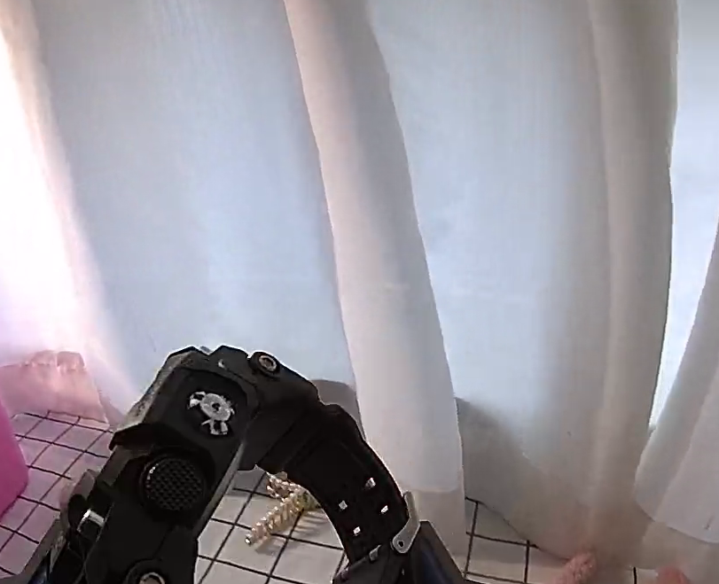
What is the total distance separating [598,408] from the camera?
11.43 inches

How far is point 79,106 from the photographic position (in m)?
0.29

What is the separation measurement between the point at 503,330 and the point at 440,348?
8.4 centimetres

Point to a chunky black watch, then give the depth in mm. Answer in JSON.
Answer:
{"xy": [168, 508], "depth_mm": 82}

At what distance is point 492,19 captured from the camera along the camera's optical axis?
0.28 m

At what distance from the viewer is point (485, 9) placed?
0.902 feet

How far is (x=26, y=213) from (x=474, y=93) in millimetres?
372

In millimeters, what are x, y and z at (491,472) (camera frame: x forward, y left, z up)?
(398, -107, -134)

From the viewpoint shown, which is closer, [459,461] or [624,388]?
[624,388]

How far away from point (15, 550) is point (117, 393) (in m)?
0.17

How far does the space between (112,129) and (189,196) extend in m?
0.08

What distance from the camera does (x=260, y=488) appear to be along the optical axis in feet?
1.40

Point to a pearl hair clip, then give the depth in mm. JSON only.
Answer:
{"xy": [283, 508], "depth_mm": 376}

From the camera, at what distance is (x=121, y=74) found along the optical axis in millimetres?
314

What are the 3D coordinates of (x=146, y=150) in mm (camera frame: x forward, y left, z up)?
(338, 137, 100)

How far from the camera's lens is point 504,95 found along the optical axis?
295 mm

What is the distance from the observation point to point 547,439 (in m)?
0.34

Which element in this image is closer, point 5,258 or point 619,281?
point 619,281

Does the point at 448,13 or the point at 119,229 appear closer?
the point at 448,13
